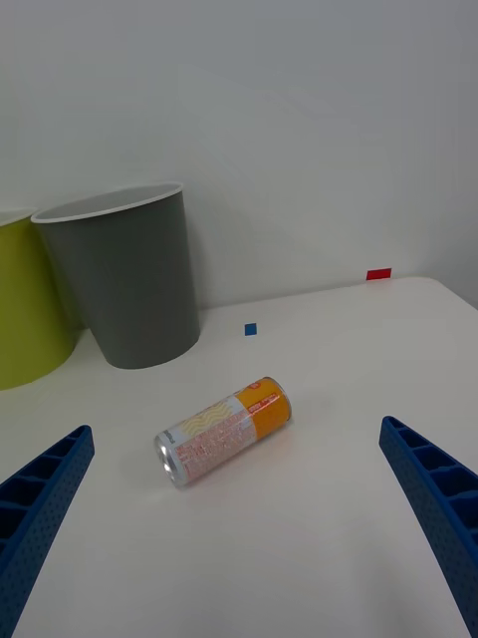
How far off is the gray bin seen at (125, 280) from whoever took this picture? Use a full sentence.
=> The gray bin seen at (125, 280) lies at roughly 499 millimeters from the camera.
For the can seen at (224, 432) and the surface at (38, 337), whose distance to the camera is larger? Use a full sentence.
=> Of the pair the can seen at (224, 432) and the surface at (38, 337), the one farther out is the surface at (38, 337).
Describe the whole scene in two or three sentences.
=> An orange and pale-coloured can lies on its side on a white surface, between two blue gripper fingers at the edges of the view. Behind it on the left are a gray bin and a yellow-green bin, partly cut off by the frame. A small blue square and a small red mark are also visible near the plain, light wall.
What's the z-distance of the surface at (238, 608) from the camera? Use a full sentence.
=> The surface at (238, 608) is at a depth of 267 millimeters.
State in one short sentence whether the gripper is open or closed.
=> The gripper is open.
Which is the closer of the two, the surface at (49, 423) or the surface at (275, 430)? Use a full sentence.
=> In the comparison between the surface at (49, 423) and the surface at (275, 430), the closer to the camera is the surface at (275, 430).
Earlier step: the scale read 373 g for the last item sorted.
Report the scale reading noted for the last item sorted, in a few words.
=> 373 g
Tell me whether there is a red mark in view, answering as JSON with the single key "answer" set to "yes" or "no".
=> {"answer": "yes"}
